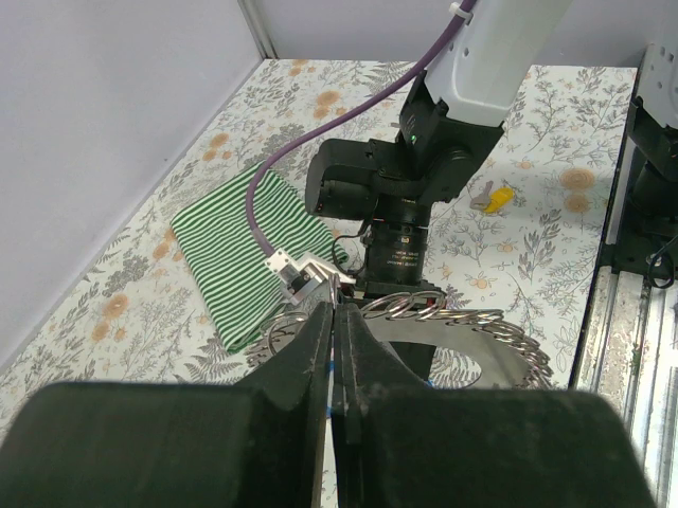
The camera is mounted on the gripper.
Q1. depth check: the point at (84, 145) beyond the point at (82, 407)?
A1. Yep

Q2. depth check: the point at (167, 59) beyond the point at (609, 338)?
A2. Yep

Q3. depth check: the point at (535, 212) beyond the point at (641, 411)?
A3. Yep

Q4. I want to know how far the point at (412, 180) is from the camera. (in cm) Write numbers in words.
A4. Thirty-four centimetres

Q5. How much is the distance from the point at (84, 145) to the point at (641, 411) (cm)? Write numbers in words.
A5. Eighty-one centimetres

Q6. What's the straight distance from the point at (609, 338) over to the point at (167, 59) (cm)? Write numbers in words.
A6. Eighty-one centimetres

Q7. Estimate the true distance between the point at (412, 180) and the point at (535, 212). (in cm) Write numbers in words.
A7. Twenty-five centimetres

